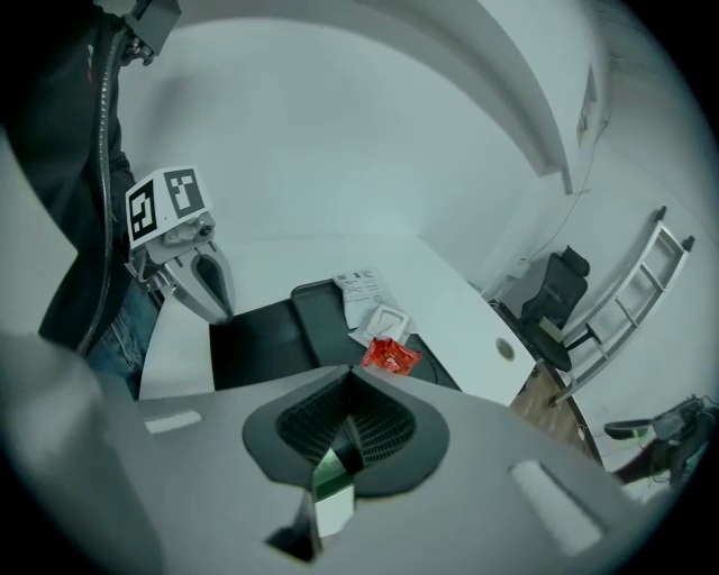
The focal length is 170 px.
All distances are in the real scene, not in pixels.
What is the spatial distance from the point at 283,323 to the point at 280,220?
13.26 inches

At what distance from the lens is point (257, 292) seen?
0.318 meters

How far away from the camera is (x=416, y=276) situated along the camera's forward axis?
0.466 m

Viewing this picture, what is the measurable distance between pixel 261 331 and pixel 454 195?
0.795m

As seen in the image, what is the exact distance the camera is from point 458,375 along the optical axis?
0.877 ft

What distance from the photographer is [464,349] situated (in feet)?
1.026

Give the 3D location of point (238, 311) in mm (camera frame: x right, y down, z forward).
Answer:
(-218, 52, 277)

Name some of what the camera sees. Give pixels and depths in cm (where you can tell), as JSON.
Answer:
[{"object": "crumpled white packet", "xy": [382, 321], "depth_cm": 21.0}, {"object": "small red packet", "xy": [389, 355]}]

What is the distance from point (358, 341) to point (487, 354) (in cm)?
32.3

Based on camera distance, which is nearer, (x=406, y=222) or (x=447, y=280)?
(x=447, y=280)

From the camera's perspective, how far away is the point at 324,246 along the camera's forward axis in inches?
18.98

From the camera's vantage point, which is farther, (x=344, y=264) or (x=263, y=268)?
(x=344, y=264)

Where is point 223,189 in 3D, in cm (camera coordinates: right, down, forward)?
(-32.1, -22.8, 31.6)

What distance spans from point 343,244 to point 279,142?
0.322m

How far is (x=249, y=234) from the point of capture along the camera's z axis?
0.424m

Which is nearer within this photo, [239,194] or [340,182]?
[239,194]

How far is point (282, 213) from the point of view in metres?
0.428

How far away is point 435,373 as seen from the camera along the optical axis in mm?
194
